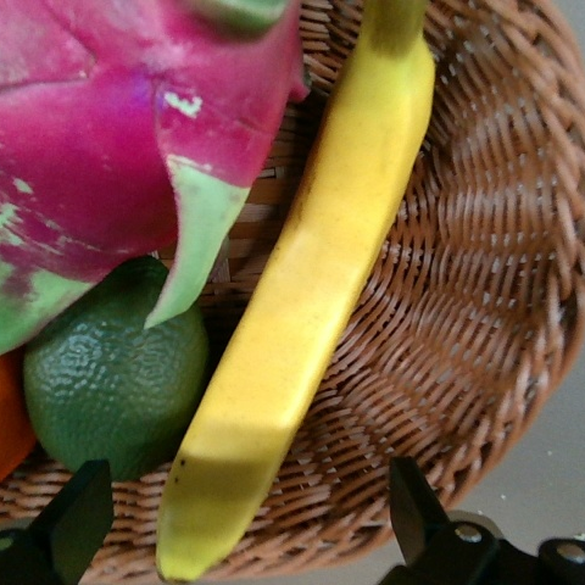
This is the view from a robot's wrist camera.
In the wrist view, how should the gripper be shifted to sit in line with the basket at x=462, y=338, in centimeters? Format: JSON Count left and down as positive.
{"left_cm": -7.7, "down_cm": -4.2}

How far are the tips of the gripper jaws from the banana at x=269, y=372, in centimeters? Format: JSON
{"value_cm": 3.8}

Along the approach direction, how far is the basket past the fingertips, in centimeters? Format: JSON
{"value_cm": 1.3}

